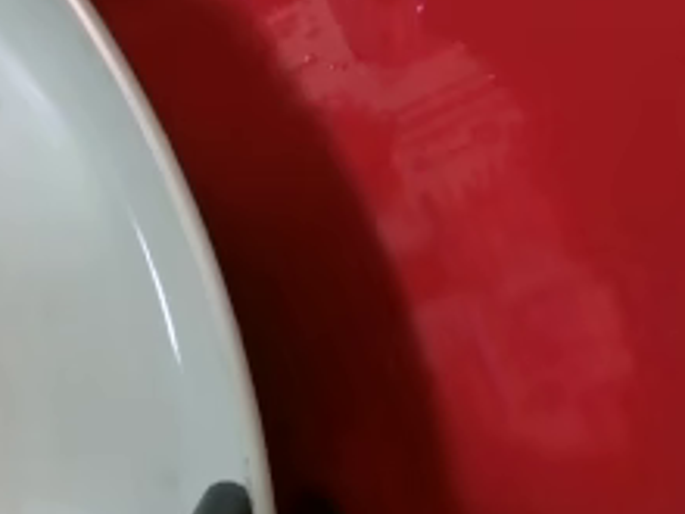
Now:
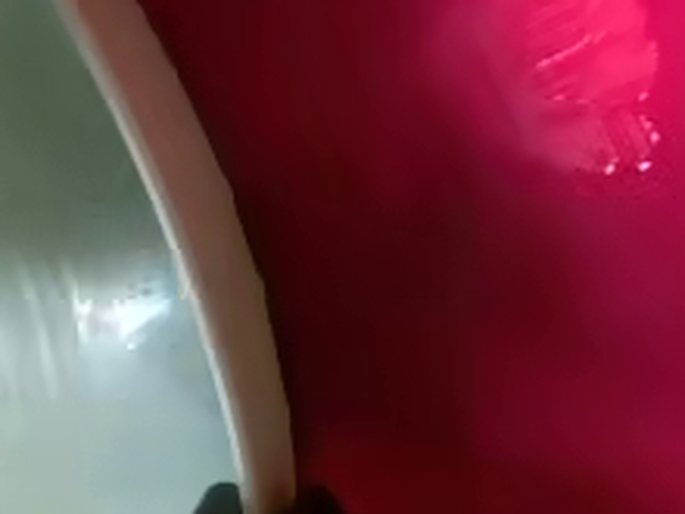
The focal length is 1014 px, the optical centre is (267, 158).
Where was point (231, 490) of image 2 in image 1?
on the gripper
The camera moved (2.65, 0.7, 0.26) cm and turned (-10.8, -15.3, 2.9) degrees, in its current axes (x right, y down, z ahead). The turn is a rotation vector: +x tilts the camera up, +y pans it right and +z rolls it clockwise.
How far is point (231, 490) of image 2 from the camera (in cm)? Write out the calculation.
Same point in image 1: it moves with the camera, so can't triangulate
Depth by eye ≈ 8.7 cm
